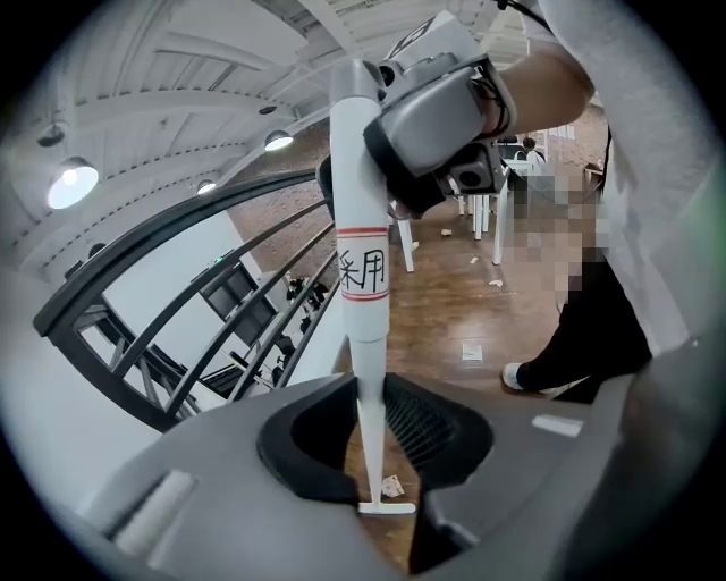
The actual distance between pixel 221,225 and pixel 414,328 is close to 703 centimeters.
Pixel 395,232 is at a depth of 241 centimeters.
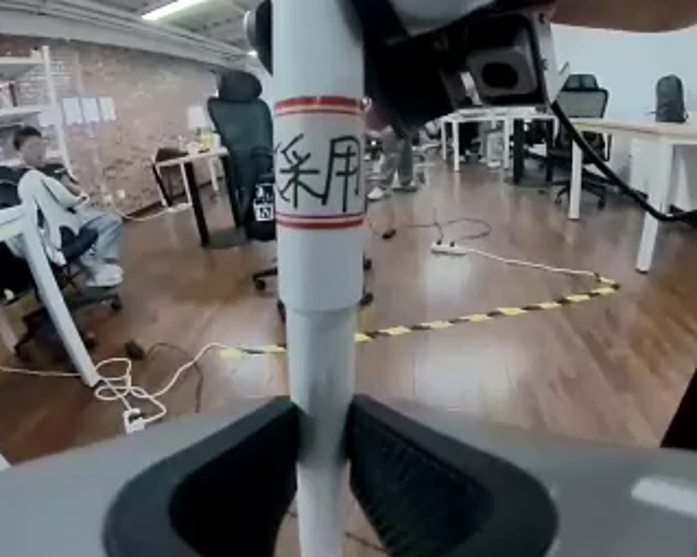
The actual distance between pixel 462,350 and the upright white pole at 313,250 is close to 132 centimeters.
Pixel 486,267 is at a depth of 188 centimeters.
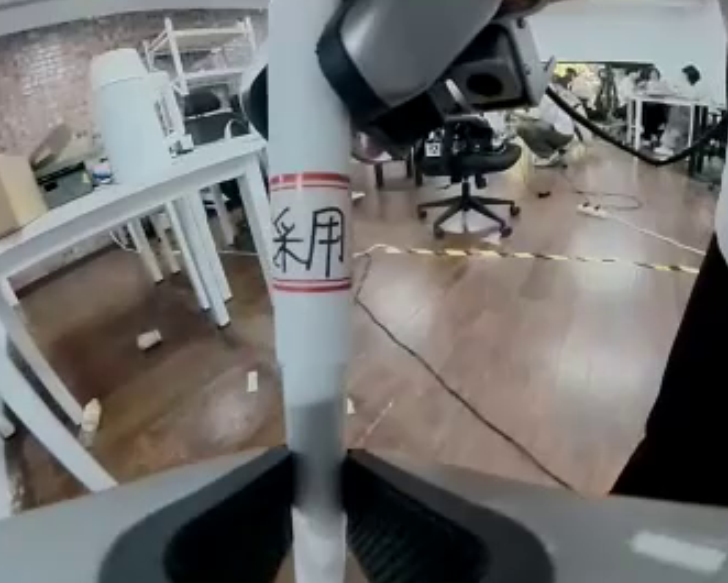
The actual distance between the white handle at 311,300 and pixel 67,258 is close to 397 centimeters.
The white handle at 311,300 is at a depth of 9 centimeters.
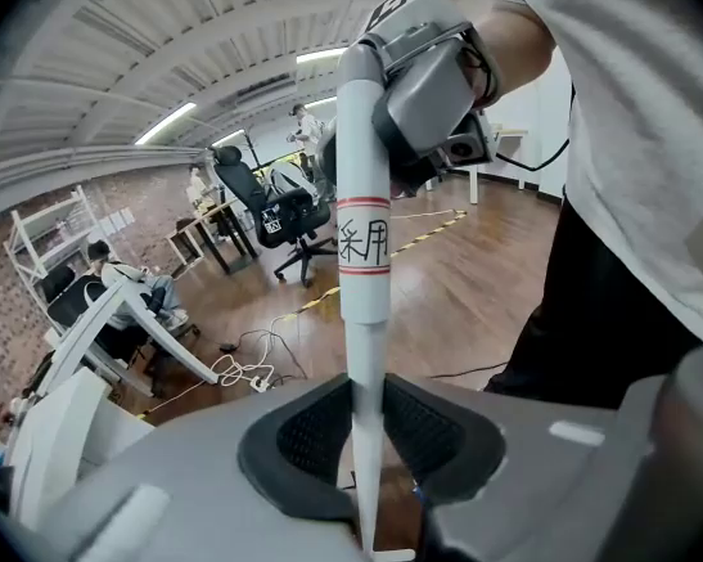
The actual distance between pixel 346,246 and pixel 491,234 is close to 175 centimeters.
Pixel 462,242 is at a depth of 140 centimeters.
